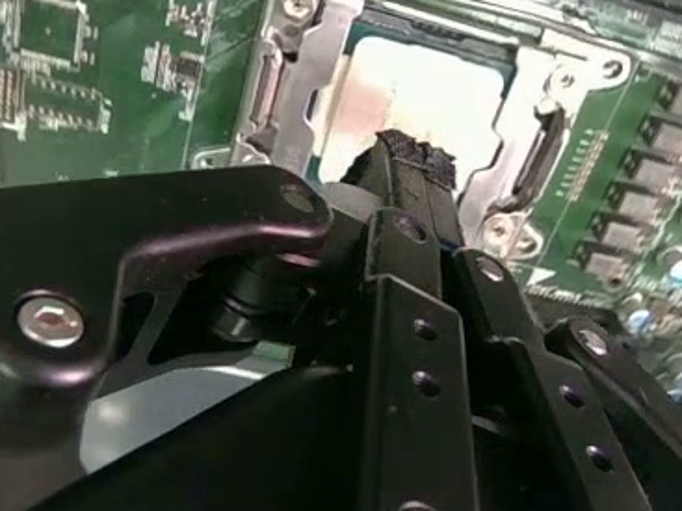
Q: dist point (480, 164) to the cpu at (430, 75), in mm? Digits only.
A: 29
Q: Give me the range from the camera to point (491, 495). (in mm) Digits only.
A: 82
Q: What's the camera's distance to the cpu at (430, 75), in mm? Digits only.
A: 179
Q: What is the distance between the camera and point (582, 508), in mm? Digits only.
A: 76
Q: Can you tell me whether point (556, 428) or point (368, 485) is closer to the camera?
A: point (368, 485)
Q: How much distance separates the camera from point (493, 266), in mm? Digits only.
A: 132
Q: What's the range from the camera to point (485, 229), in mm? Digits only.
A: 206
